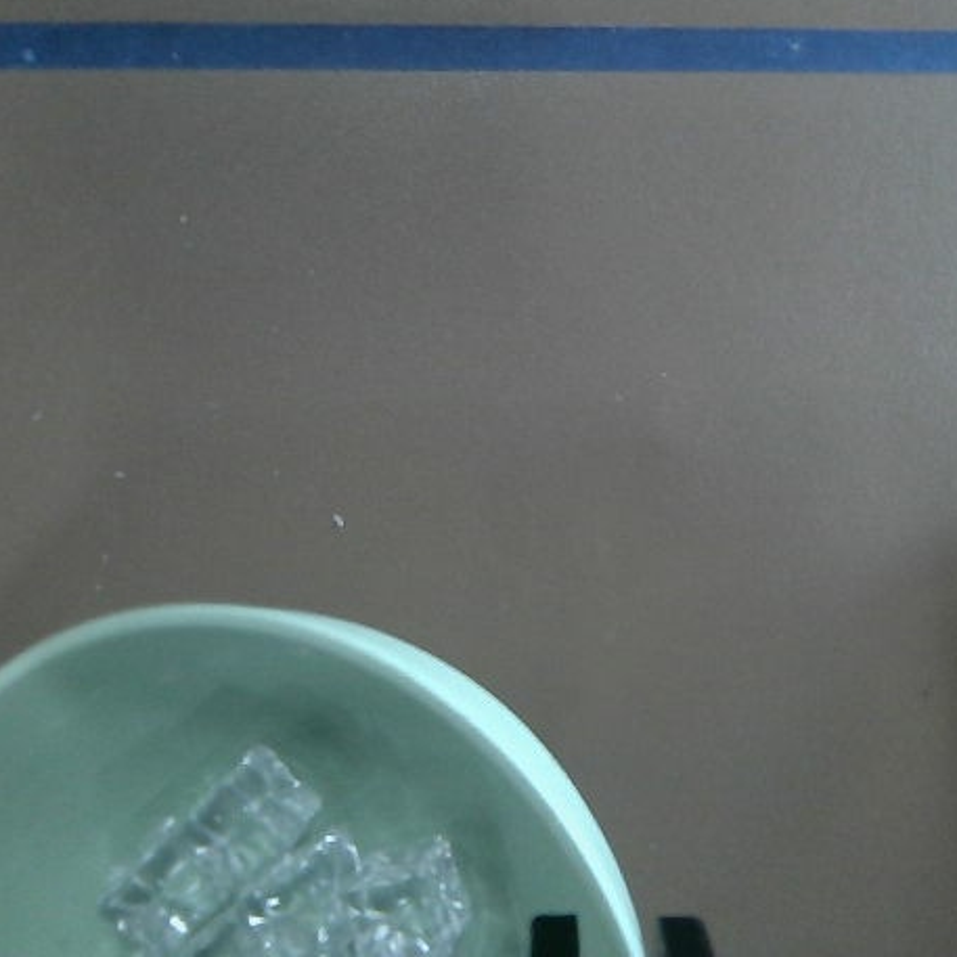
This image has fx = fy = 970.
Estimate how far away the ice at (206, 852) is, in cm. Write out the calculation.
Real span ≈ 2.1 cm
Opposite edges: (169, 821), (247, 887)
Span in the image = √((247 − 169)² + (887 − 821)²) = 102 px
Distance from the camera = focal length × real span / span in the image = 970 × 2.1 / 102 = 20.0 cm
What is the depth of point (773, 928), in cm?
22.2
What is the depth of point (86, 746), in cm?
19.2
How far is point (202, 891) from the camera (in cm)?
19.7
